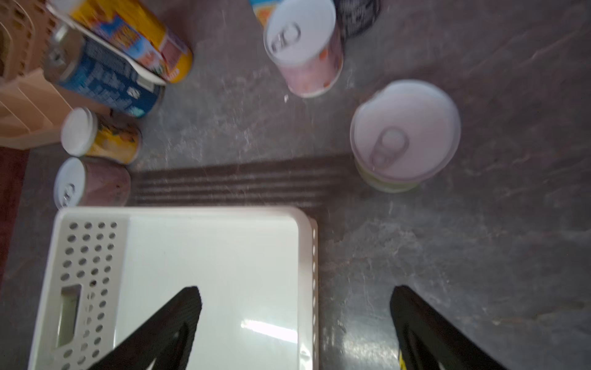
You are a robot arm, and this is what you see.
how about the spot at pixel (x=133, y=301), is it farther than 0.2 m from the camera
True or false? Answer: True.
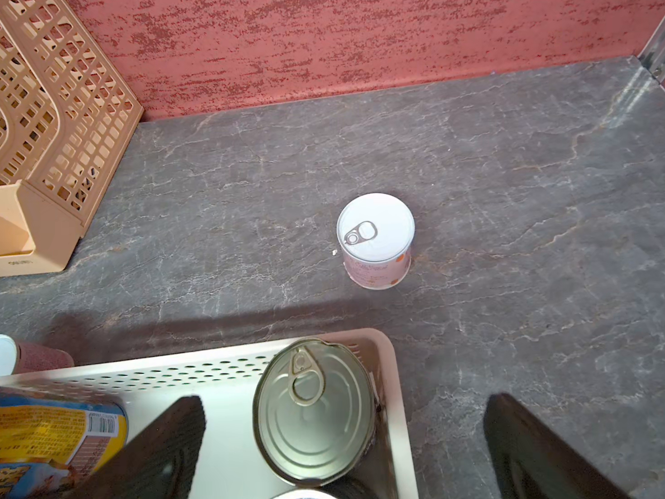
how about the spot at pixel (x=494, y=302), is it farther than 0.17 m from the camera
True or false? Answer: True.
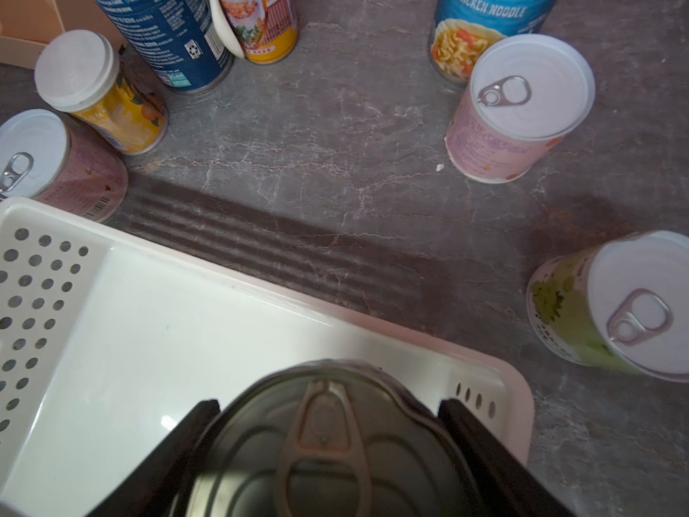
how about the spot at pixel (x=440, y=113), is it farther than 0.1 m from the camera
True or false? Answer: True.
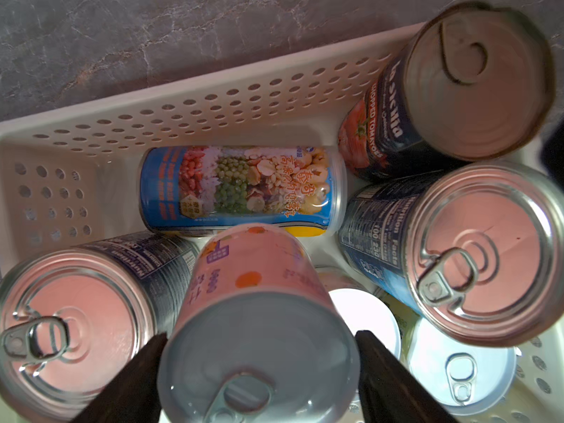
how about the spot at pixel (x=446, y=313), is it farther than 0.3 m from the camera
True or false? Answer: False.
